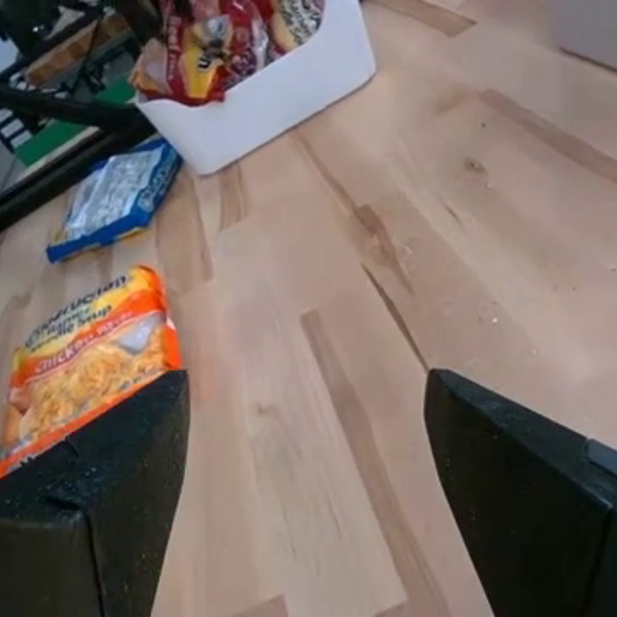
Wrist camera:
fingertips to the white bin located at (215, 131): 38cm.
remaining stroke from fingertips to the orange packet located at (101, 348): 20cm.
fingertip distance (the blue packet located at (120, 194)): 43cm.
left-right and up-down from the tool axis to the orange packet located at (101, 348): 11cm left; 9cm down.
